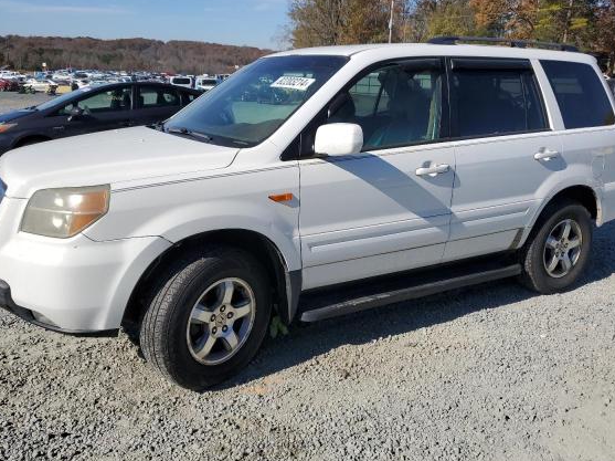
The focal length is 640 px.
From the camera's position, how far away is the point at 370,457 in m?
3.02

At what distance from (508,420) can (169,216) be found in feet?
6.73

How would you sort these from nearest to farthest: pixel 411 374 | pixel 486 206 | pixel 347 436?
1. pixel 347 436
2. pixel 411 374
3. pixel 486 206

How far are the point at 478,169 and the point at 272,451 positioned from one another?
2.41 m

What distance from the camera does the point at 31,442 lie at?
3.03 meters

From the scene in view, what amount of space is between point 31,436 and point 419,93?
3074 mm

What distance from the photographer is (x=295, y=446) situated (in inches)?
122

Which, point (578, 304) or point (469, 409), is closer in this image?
point (469, 409)

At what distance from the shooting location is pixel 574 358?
410cm

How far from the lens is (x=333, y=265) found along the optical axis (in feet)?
12.8

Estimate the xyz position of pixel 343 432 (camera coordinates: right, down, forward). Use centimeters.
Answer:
(18, 101, 321)

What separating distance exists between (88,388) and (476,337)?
2.49 m

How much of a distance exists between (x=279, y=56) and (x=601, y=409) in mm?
3082

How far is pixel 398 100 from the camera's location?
14.0ft

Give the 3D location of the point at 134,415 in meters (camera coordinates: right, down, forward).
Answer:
(-0.89, 0.94, 3.30)

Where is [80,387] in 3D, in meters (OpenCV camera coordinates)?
(-1.25, 0.86, 3.55)

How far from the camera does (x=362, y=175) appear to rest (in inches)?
152

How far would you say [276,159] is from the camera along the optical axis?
11.8 feet

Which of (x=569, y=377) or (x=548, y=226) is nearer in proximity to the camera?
(x=569, y=377)

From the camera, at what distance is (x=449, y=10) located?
2297 inches

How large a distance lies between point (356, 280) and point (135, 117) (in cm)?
749

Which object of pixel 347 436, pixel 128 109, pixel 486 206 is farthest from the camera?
pixel 128 109
